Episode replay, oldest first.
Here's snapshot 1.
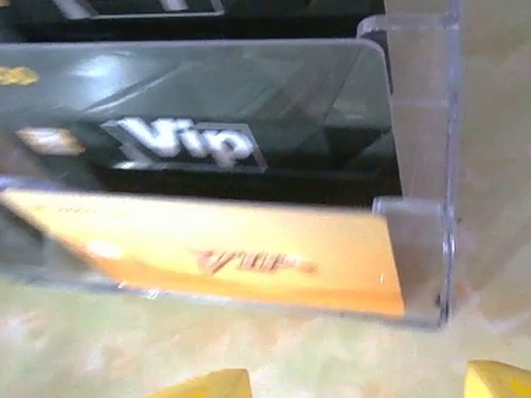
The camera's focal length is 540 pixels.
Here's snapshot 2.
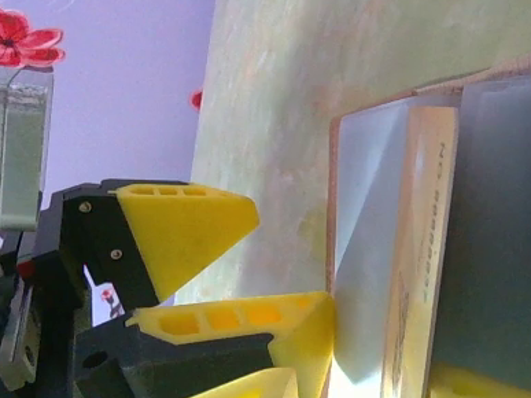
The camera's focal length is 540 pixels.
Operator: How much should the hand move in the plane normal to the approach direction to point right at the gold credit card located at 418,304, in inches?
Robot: 0.4 in to the right and 0.7 in up should do it.
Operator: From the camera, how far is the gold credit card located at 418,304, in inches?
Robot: 3.4 in.
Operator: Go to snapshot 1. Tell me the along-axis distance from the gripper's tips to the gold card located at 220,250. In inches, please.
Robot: It's 1.4 in.
